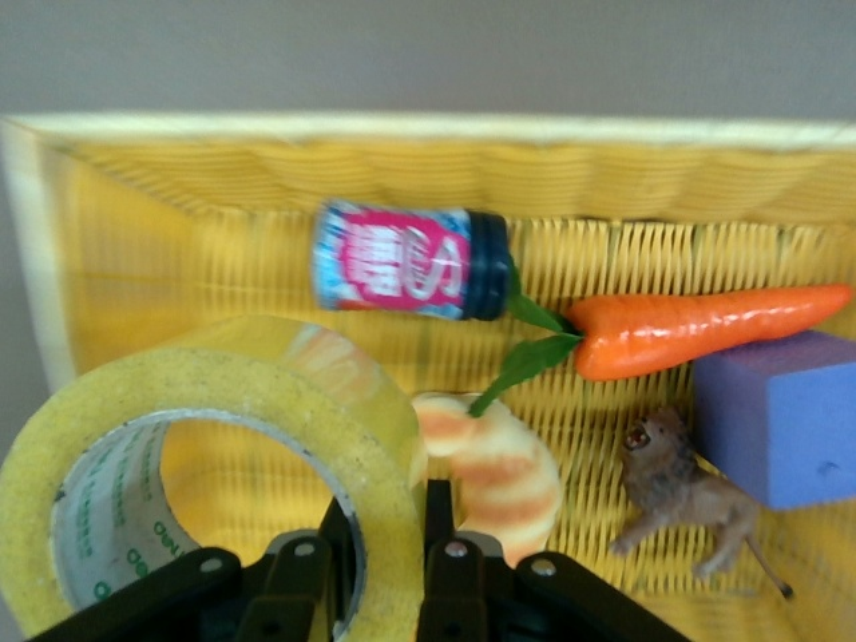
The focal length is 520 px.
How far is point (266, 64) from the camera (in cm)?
23.2
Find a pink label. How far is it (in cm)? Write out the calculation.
Location: (403, 261)
Edge pixels: (341, 253), (469, 271)
Span in the image = √((469 − 341)² + (271 − 253)²) = 129 px
Actual span ≈ 5.1 cm
Depth = focal length × actual span / span in the image = 520 × 5.1 / 129 = 20.6 cm
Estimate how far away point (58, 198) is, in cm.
19.0
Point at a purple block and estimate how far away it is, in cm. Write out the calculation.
Location: (773, 400)
Edge pixels: (775, 341), (775, 507)
Span in the image = 507 − 341 = 166 px
Actual span ≈ 7.4 cm
Depth = focal length × actual span / span in the image = 520 × 7.4 / 166 = 23.2 cm
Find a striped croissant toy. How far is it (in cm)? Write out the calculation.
Location: (503, 467)
Edge pixels: (460, 483), (545, 447)
Span in the image = √((545 − 460)² + (483 − 447)²) = 92 px
Actual span ≈ 4.5 cm
Depth = focal length × actual span / span in the image = 520 × 4.5 / 92 = 25.4 cm
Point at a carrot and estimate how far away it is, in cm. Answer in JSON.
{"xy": [637, 335], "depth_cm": 22.9}
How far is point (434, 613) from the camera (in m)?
0.09
